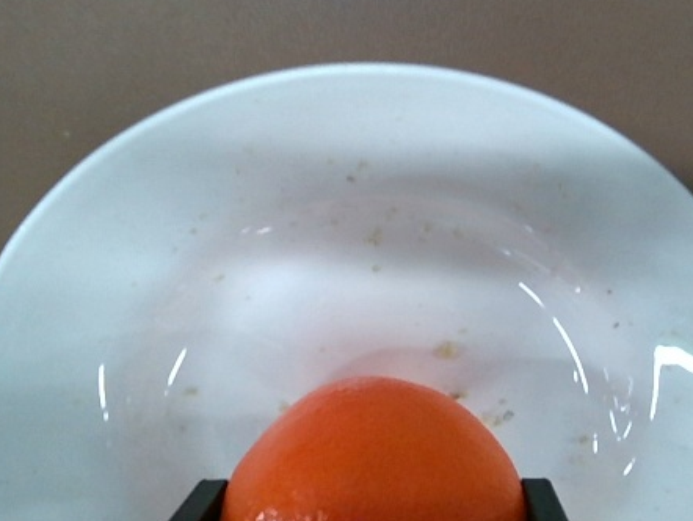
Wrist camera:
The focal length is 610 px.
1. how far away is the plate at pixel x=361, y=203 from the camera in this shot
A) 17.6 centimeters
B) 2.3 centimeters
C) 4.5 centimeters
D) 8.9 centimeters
A)
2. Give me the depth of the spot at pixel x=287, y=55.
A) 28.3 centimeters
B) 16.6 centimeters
B)
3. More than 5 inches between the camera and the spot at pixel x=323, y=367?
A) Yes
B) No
A)
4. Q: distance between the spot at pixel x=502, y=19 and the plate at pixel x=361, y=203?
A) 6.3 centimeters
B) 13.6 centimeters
A)
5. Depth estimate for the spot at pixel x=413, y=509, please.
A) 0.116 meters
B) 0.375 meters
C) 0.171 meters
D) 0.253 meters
A)
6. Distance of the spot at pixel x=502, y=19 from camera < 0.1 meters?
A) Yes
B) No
B)
